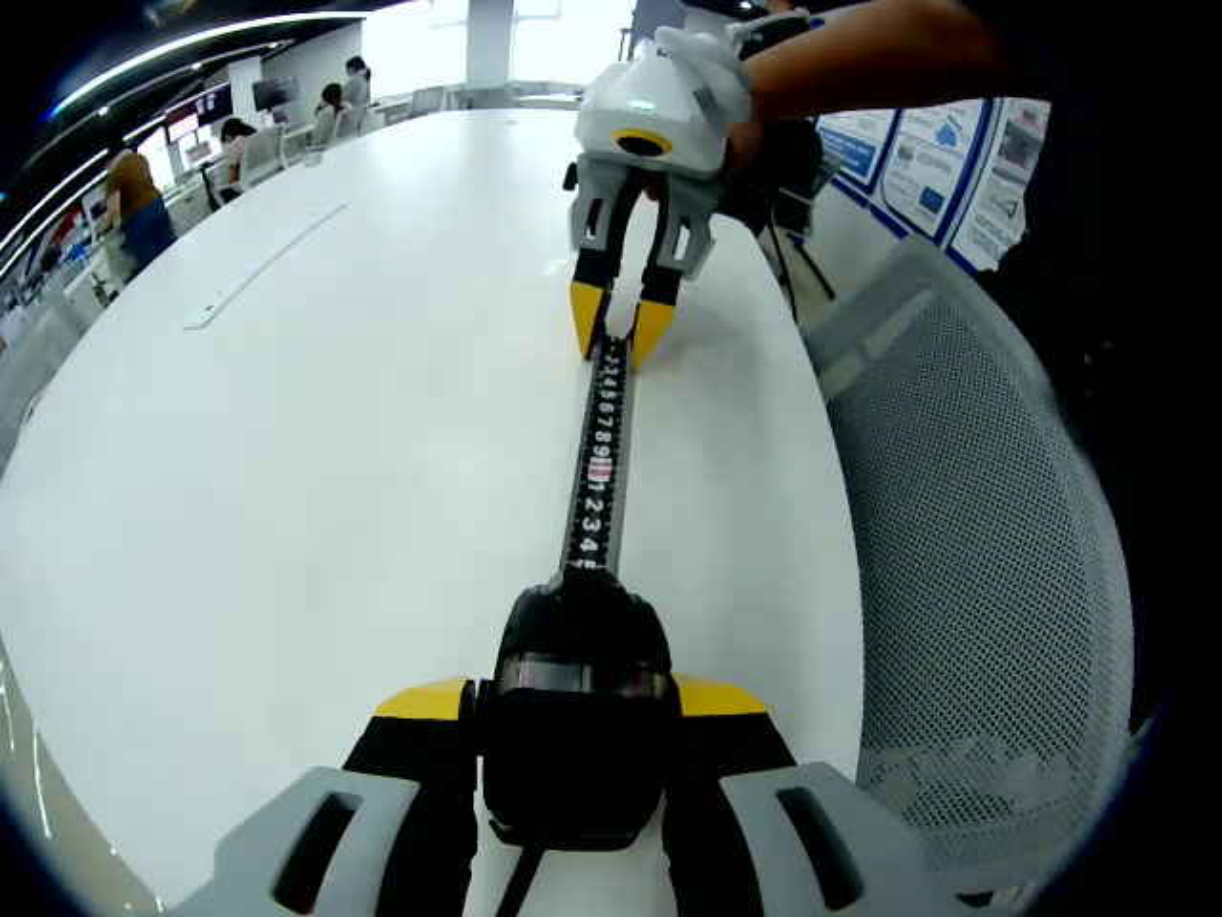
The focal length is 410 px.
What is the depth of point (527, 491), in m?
0.20
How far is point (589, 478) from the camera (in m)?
0.20
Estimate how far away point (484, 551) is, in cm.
18.1
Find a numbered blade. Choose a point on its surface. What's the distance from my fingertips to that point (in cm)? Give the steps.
Where the fingertips would meet: pixel (601, 673), depth ≈ 11.6 cm
Numbered blade: pixel (596, 511), depth ≈ 19.4 cm
Forward = object depth − fingertip depth = 19.4 − 11.6 = 7.8 cm
Right of the fingertips ≈ 0.0 cm
Down from the fingertips ≈ -4.5 cm
Distance = √(forward² + right² + down²) = √(7.8² + 0.0² + (-4.5)²) = 9.0 cm
